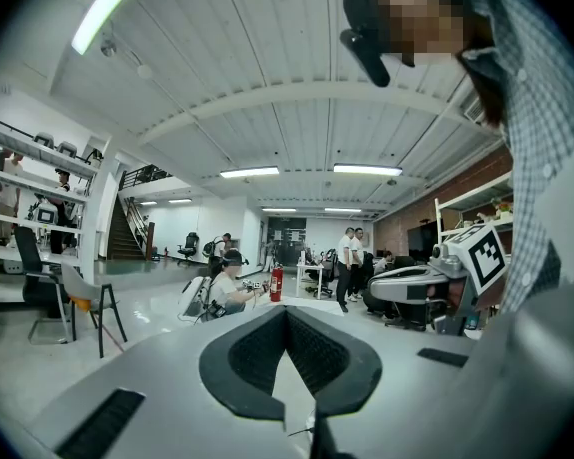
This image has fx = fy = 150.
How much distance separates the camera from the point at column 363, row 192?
163.4 inches
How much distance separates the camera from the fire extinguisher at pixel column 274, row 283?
69.9 inches
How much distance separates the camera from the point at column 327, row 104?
63.6 inches
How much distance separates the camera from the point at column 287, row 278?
201.1 inches
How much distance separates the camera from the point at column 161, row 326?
51.3 inches
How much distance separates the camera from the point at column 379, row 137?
79.3 inches
